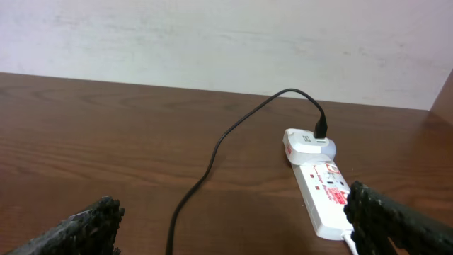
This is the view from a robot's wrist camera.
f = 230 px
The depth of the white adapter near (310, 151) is 13in.
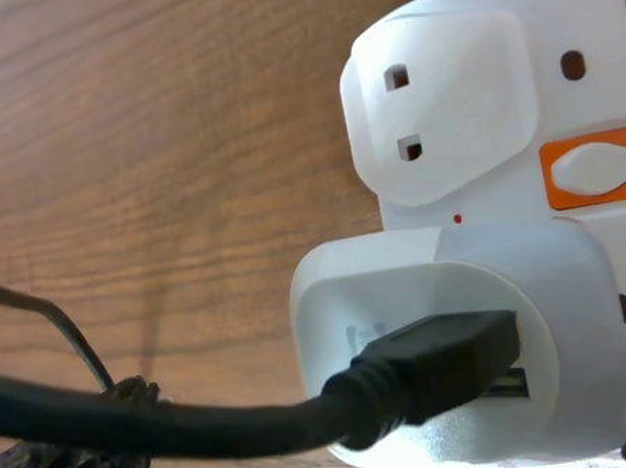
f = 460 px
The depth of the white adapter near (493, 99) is 4in.
